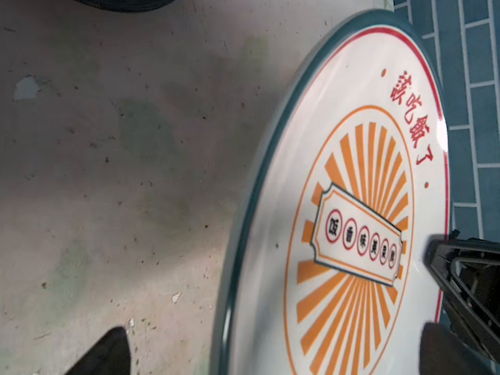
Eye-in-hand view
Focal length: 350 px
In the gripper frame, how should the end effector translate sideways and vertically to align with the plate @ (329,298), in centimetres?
Right: 2.3 cm; down: 2.1 cm.
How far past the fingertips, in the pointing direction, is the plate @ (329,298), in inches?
Approx. 1.2 in.
